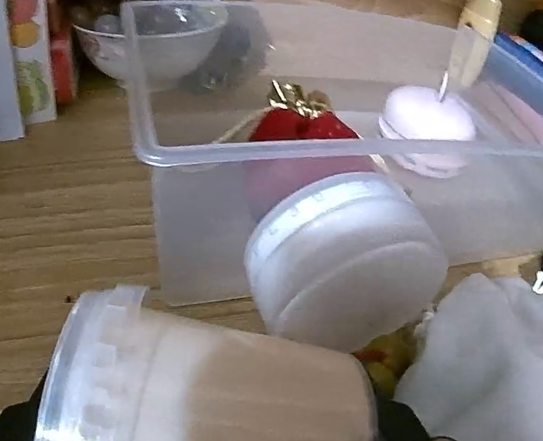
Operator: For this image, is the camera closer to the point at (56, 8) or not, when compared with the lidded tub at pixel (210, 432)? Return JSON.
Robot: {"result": false}
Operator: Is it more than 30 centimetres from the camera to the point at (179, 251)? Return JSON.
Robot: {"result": false}
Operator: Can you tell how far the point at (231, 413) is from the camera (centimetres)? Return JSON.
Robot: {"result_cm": 7.2}
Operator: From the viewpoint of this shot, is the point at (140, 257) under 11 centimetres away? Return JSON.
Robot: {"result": false}
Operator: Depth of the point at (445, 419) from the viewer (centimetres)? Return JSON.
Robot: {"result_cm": 10.2}
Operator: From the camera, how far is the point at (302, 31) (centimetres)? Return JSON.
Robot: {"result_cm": 25.5}
